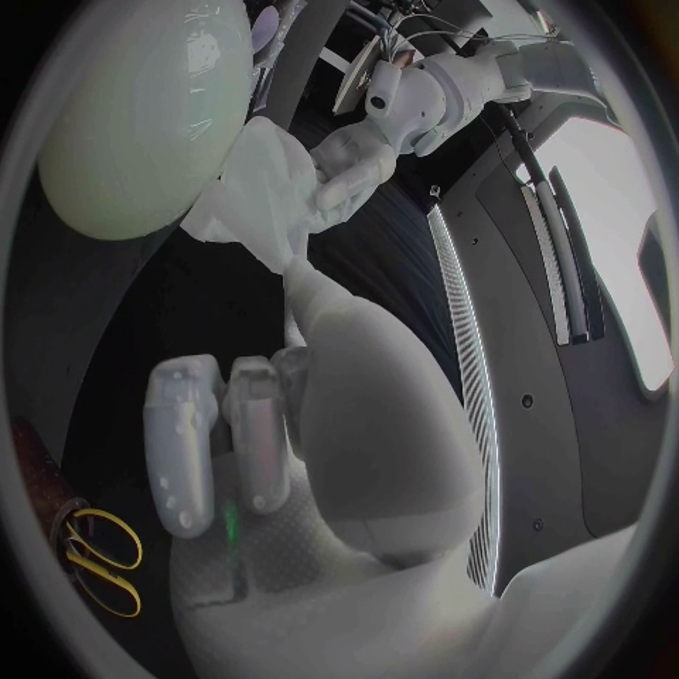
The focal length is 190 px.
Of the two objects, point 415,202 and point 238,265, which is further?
point 415,202

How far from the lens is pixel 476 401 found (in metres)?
1.153

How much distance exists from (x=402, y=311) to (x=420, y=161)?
2.119m

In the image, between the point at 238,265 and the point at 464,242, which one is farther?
the point at 464,242

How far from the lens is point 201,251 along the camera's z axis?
1.799 ft

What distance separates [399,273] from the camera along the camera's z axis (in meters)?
1.280

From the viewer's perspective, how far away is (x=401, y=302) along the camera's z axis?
46.18 inches

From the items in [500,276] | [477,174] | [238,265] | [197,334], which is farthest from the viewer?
[477,174]

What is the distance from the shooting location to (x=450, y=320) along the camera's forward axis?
5.223 ft

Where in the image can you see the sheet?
(262, 184)

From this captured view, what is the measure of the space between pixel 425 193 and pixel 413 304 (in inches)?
77.20

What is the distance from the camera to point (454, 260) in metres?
1.810

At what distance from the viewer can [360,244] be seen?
1.115m

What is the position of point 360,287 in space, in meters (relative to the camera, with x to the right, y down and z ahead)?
(0.136, -0.217, 0.982)

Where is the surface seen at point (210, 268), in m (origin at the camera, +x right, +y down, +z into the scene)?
(-0.425, -0.196, 0.554)

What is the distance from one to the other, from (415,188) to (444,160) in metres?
0.553

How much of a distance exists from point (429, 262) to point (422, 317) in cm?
75.2

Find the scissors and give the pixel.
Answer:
(98, 569)

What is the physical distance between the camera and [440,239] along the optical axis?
2054mm
